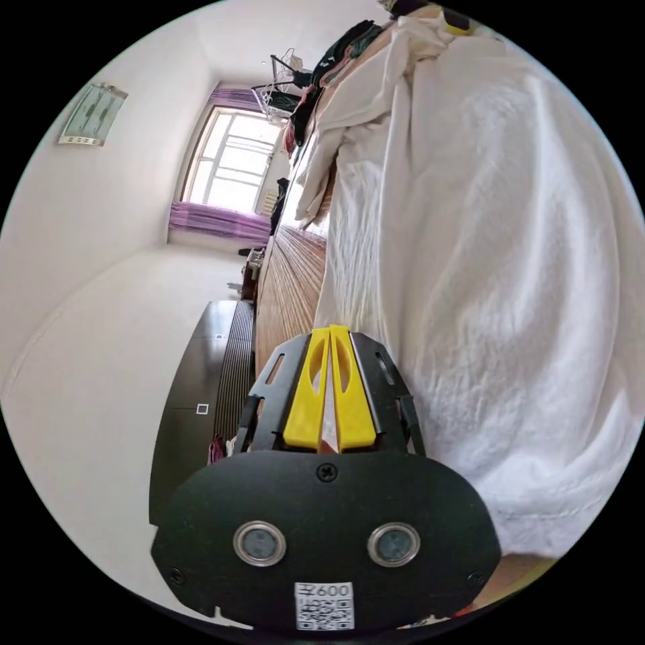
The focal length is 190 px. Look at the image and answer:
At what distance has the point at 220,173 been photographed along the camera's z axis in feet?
9.961

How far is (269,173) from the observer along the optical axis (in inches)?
126.79

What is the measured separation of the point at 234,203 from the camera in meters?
3.561

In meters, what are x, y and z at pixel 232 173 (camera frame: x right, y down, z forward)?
(-2.129, -3.543, 3.105)

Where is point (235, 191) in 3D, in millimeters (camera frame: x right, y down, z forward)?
(-2089, -3173, 3400)

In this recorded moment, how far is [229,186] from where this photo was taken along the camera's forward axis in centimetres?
329.5

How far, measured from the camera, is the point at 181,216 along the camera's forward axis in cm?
323.3

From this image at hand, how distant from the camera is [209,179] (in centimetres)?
306.5

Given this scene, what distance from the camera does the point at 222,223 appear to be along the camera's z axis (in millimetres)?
3574

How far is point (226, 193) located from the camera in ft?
11.060

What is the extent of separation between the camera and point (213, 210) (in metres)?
3.371
